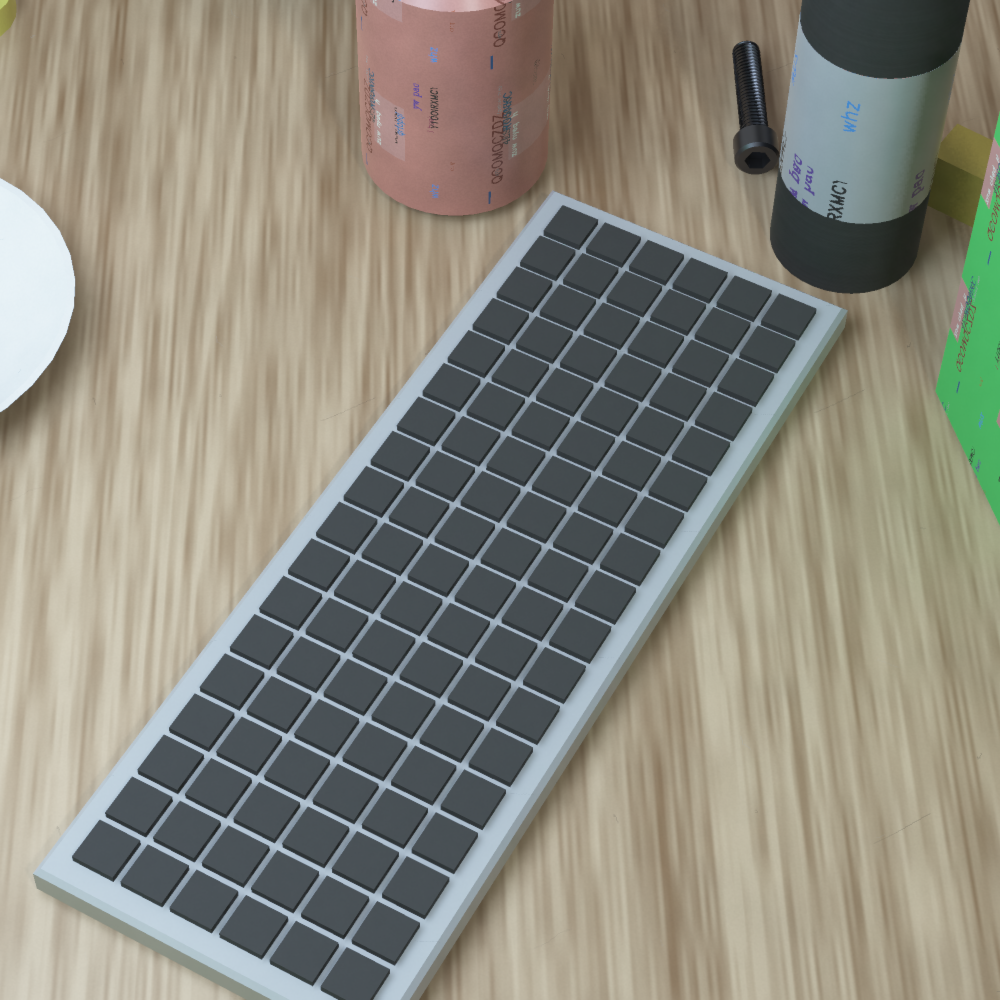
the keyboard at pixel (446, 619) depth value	897 mm
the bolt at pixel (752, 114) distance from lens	1056 mm
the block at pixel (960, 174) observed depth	1023 mm
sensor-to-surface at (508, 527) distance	926 mm
